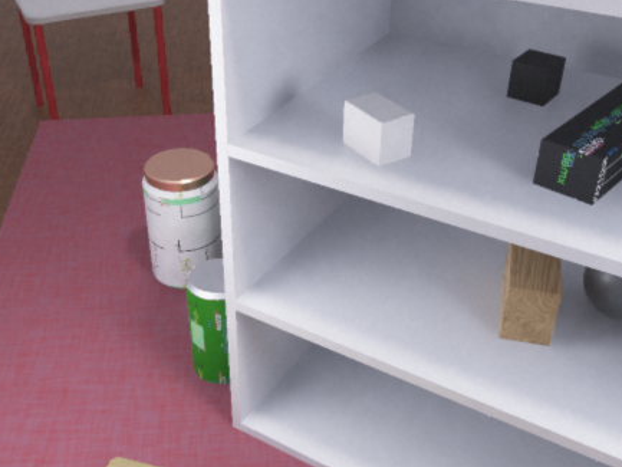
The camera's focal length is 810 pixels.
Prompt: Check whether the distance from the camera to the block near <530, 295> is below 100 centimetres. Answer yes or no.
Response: yes

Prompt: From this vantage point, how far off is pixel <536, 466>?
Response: Pixel <536, 466> sits 75.6 centimetres from the camera.

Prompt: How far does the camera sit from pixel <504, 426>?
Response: In camera coordinates, pixel <504, 426> has a depth of 79.6 centimetres.

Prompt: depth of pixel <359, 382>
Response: The distance from the camera to pixel <359, 382> is 84.0 centimetres.

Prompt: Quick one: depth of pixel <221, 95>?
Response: The camera sees pixel <221, 95> at a depth of 59.6 centimetres.

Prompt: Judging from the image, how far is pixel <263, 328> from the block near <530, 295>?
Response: The estimated distance from the block near <530, 295> to pixel <263, 328> is 25.4 centimetres.

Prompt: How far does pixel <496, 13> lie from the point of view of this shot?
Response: In this image, the depth of pixel <496, 13> is roughly 75.1 centimetres.

